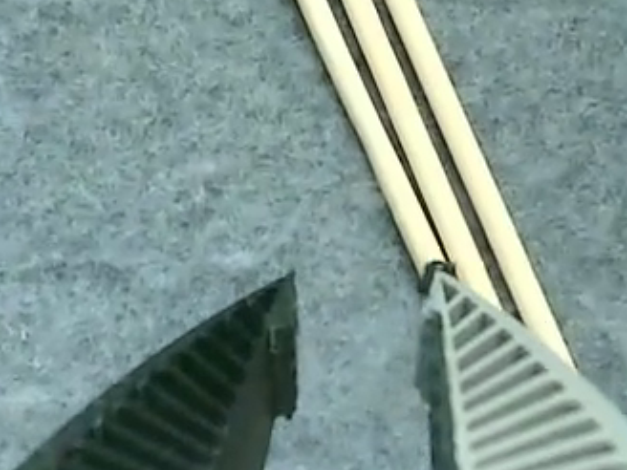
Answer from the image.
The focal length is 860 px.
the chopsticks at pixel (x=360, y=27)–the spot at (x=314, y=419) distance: 7.7 centimetres
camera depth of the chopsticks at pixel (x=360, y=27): 17.1 centimetres
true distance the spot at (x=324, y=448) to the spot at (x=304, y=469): 0.5 centimetres
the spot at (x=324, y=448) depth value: 16.7 centimetres
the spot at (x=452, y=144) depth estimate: 16.8 centimetres
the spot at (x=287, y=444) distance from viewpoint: 16.7 centimetres
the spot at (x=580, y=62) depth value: 16.9 centimetres
